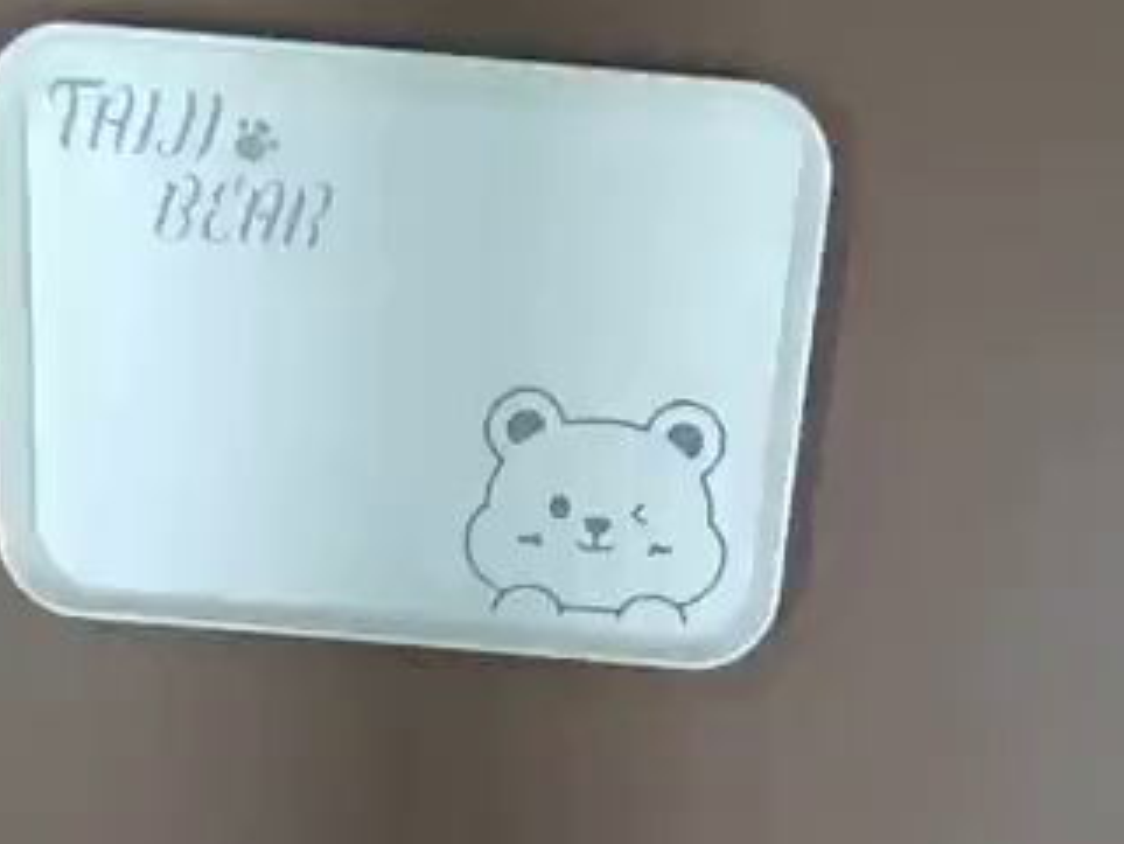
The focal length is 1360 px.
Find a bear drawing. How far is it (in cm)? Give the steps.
Pixel: (597, 520)
Opposite edges: (487, 493), (711, 513)
Span in pixels = sqrt((711 - 487)^2 + (513 - 493)^2) = 225 px
Real span: about 8.8 cm
Depth = focal length * real span / span in pixels = 1360 * 8.8 / 225 = 53.2 cm
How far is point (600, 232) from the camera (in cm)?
50.7
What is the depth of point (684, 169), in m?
0.500
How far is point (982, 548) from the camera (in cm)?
53.7
